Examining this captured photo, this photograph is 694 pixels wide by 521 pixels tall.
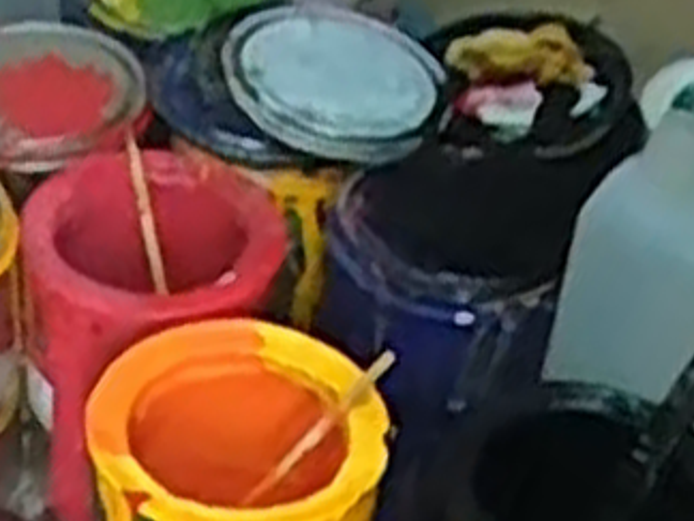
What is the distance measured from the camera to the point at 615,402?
636mm

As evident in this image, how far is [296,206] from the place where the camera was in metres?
0.73

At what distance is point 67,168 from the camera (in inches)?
27.63

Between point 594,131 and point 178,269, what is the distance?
19.3 centimetres

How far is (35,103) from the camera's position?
0.74m

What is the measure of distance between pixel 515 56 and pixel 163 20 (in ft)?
0.55

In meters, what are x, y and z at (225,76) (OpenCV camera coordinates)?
(-0.053, -0.080, 0.725)

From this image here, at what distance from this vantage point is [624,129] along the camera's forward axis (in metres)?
0.76

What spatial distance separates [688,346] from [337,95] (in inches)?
7.70

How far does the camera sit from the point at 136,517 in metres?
0.57

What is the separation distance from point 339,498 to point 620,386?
13.2cm

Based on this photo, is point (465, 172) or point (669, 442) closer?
point (669, 442)

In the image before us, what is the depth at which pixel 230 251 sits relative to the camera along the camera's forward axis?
70.9cm

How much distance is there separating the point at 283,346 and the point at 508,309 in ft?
0.31

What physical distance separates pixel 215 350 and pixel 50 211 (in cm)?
10.2

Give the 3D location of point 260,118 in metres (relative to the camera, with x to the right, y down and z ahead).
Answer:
(-0.037, -0.060, 0.714)

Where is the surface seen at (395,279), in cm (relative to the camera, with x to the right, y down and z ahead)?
(1.9, 0.8, 67.1)

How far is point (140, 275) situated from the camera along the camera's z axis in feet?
2.34

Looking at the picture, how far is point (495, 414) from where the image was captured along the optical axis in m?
0.66

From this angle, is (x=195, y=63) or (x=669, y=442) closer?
(x=669, y=442)
